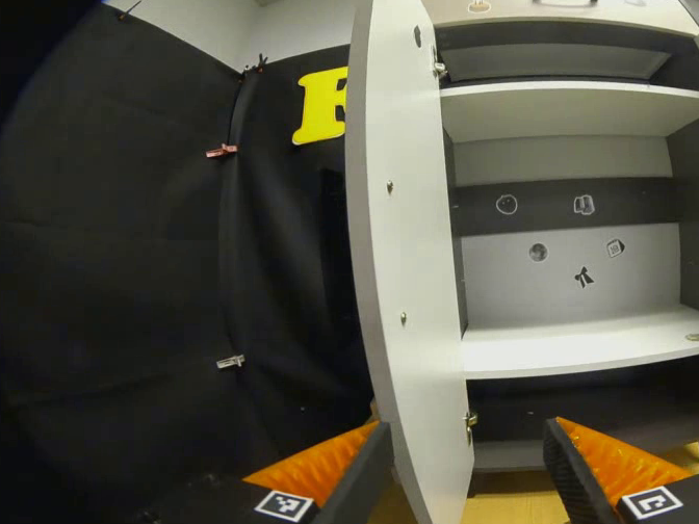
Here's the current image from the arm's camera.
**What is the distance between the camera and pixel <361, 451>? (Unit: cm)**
Approx. 11.9 cm

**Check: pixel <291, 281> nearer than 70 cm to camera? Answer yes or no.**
No

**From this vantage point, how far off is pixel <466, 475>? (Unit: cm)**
Approx. 34.6 cm

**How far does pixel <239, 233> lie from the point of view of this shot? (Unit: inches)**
Approx. 40.5 in

